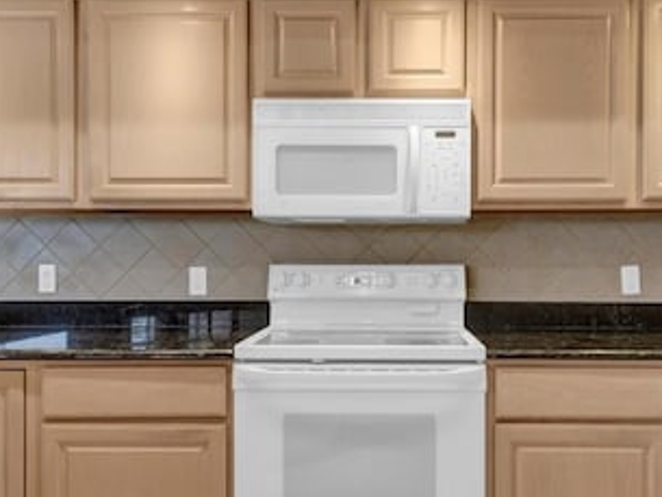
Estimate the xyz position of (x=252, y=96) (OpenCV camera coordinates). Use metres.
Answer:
(-0.26, -0.51, 2.66)

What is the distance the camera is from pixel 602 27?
8.37ft

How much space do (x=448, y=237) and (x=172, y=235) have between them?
105 cm

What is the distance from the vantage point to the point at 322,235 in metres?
2.97

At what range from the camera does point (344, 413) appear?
2291 mm

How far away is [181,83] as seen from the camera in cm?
267

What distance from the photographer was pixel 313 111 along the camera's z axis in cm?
259

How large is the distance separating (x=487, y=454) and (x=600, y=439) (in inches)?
13.1

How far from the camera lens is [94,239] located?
3.05 metres

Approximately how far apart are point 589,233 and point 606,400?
83 cm

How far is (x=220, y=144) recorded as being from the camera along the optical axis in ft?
8.74

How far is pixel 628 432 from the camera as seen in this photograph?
2261 millimetres

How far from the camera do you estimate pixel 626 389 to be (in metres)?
2.26

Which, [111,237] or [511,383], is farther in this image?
[111,237]

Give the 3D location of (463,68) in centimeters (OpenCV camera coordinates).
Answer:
(44, -60, 260)

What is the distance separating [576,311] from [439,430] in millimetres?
912

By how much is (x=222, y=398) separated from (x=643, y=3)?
73.0 inches

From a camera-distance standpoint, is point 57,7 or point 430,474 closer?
point 430,474

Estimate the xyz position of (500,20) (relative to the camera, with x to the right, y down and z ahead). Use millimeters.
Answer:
(564, -757, 2582)

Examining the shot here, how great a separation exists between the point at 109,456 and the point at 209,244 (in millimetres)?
935
